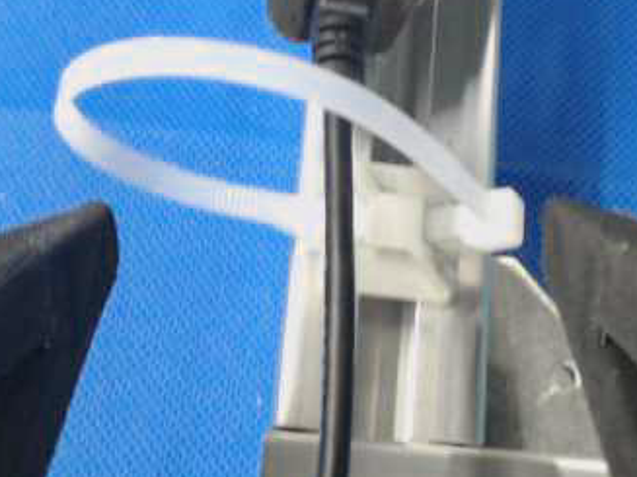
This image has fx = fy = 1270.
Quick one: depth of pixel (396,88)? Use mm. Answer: 201 millimeters.
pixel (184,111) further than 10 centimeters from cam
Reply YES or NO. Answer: YES.
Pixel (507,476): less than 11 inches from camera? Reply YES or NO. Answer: YES.
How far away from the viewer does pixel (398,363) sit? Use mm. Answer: 181 millimeters.
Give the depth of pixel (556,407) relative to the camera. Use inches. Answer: 7.1 inches.
